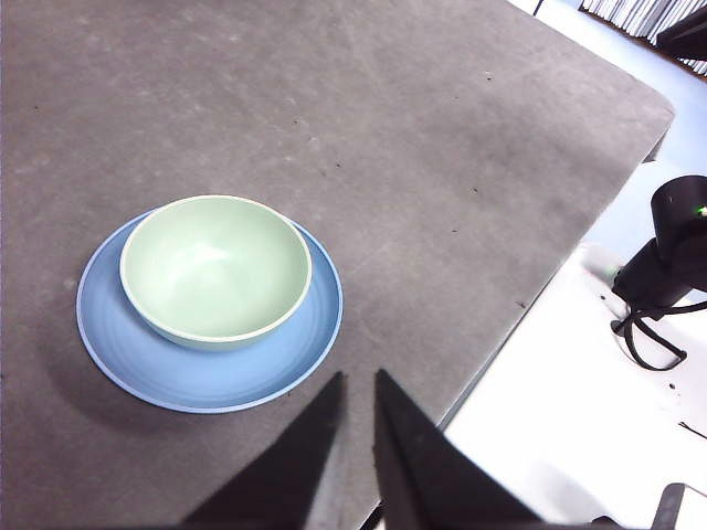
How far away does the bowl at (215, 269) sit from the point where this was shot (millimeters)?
Maybe 438 millimeters.
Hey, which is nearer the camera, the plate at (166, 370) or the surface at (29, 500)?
The surface at (29, 500) is in front.
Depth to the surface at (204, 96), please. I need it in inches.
Around 22.9 inches.
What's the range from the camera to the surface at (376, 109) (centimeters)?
Roughly 64.3 centimeters.
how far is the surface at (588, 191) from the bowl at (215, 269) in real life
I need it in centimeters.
Just about 47.1 centimeters.
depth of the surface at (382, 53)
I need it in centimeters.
About 73.2 centimeters from the camera.
